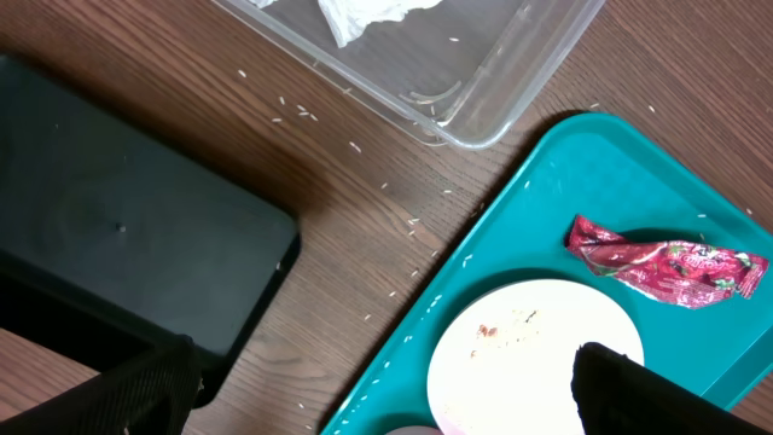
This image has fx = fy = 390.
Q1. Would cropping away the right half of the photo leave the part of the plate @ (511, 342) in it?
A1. no

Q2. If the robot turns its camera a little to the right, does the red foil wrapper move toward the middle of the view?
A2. yes

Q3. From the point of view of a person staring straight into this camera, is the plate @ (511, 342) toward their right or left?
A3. left

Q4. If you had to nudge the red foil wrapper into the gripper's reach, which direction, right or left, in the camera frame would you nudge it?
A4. left

